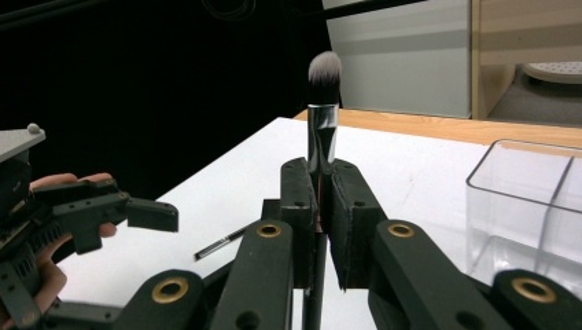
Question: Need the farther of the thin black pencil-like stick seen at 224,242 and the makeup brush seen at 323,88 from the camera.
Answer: the thin black pencil-like stick

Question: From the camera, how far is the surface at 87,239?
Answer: 0.217 metres

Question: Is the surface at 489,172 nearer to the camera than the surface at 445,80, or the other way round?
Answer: the surface at 489,172

